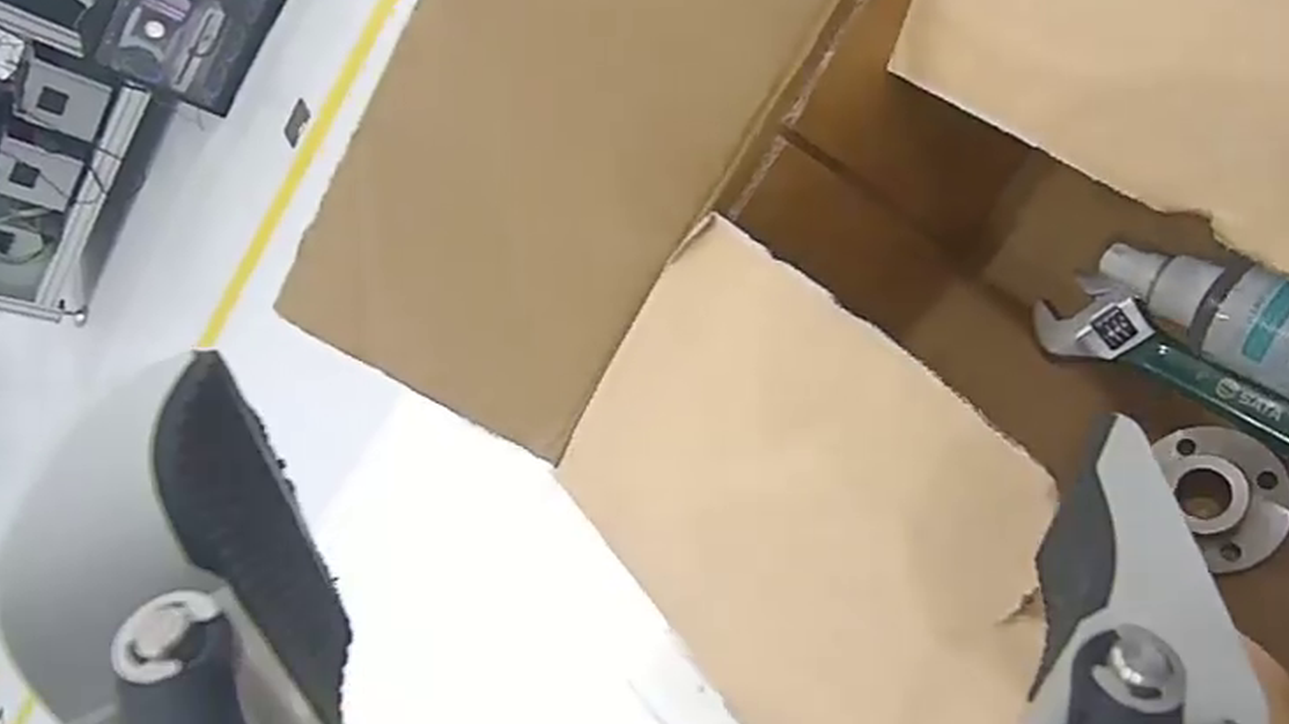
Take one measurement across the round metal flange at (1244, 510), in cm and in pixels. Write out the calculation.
Actual size ~ 5.3 cm
Edges: (1202, 425), (1268, 557)
Size in the image = sqrt((1268 - 1202)**2 + (557 - 425)**2) = 148 px
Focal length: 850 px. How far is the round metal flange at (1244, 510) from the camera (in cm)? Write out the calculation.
Distance from the camera = focal length * actual size / size in the image = 850 * 5.3 / 148 = 30.4 cm
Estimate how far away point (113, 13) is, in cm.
244.2
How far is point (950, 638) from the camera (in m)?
0.22
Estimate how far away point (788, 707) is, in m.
0.25
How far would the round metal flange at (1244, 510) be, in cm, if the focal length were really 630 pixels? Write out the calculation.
Distance from the camera = focal length * actual size / size in the image = 630 * 5.3 / 148 = 22.6 cm
